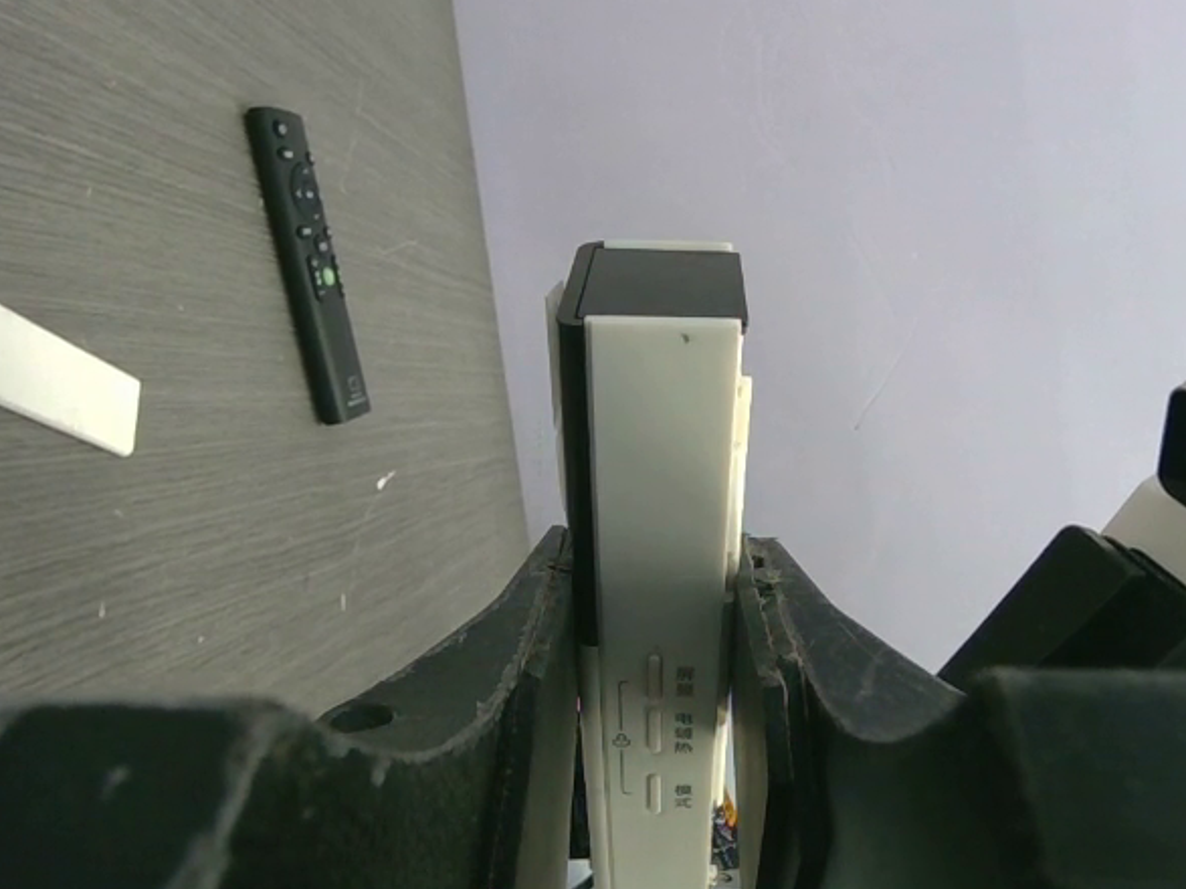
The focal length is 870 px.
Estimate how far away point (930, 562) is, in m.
0.80
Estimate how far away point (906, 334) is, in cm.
79.4
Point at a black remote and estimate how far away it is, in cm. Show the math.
Location: (283, 158)
Endpoints: (270, 107), (347, 421)
Apparent size = √((347 - 270)² + (421 - 107)²) = 323 px
True size ≈ 15.2 cm
Depth = focal length × true size / apparent size = 870 × 15.2 / 323 = 40.9 cm
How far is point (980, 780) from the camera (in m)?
0.04
